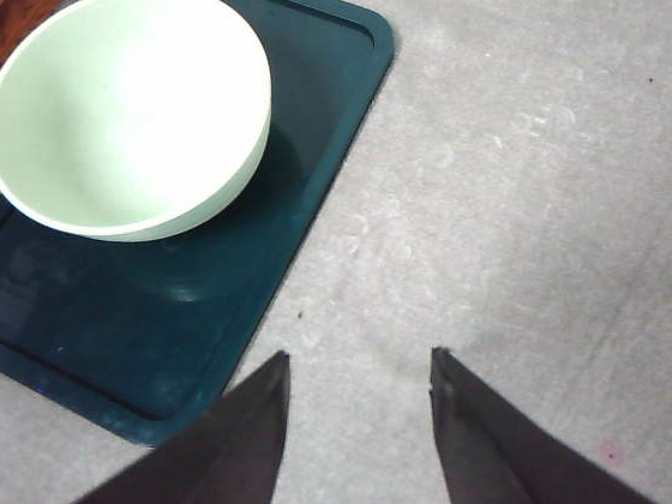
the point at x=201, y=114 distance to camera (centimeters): 30
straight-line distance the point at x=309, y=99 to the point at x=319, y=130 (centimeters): 2
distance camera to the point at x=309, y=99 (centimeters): 31
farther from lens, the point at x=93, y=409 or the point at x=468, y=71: point at x=468, y=71
